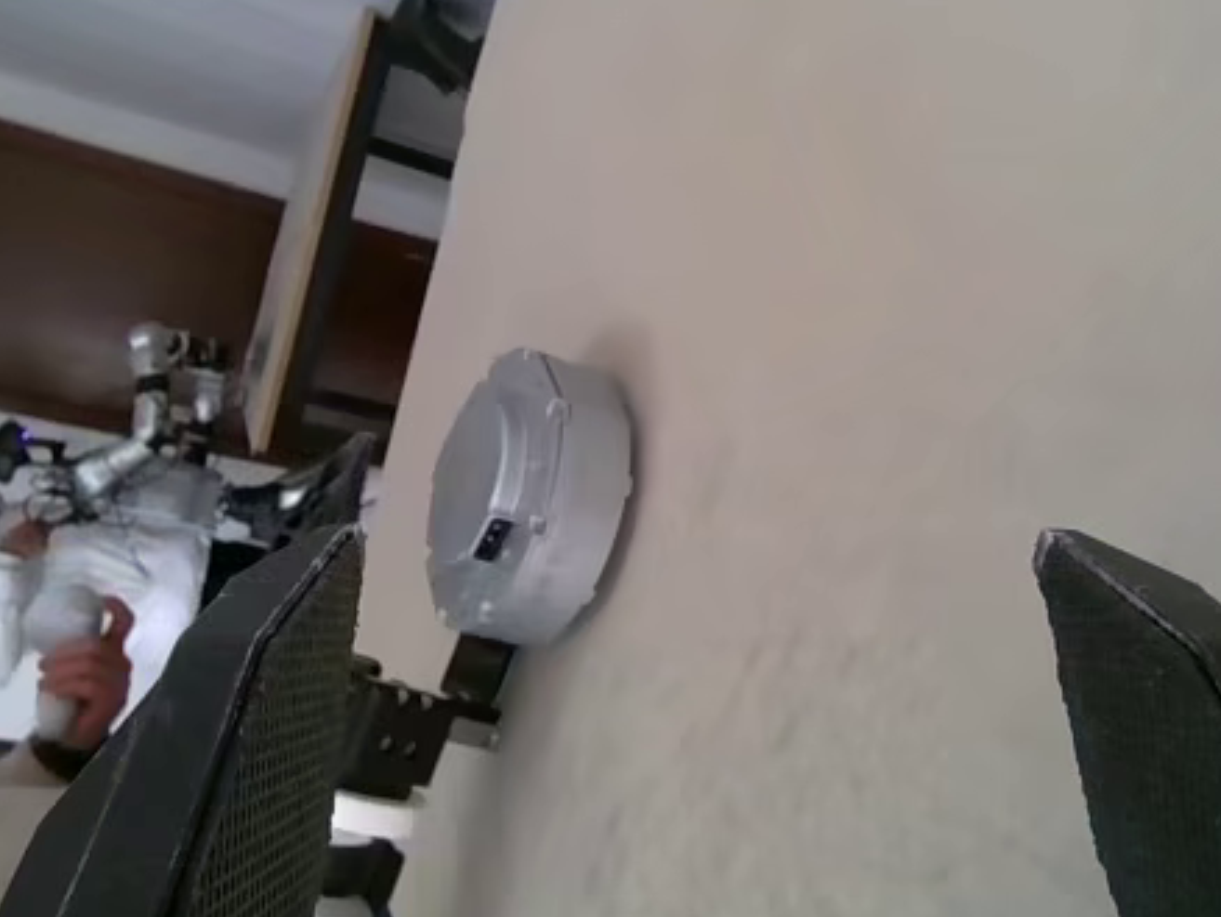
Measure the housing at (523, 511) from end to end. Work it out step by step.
Actual span ≈ 9.0 cm
Edge pixels: (487, 636), (568, 363)
Apparent span = √((568 - 487)² + (636 - 363)²) = 285 px
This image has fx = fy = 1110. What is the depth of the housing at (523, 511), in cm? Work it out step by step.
Depth = focal length · actual span / apparent span = 1110 · 9.0 / 285 = 35.1 cm
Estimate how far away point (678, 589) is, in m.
0.29
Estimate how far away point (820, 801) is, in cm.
21.1
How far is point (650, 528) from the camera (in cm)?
31.5
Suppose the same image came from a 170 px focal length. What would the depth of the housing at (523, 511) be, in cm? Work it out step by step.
Depth = focal length · actual span / apparent span = 170 · 9.0 / 285 = 5.4 cm
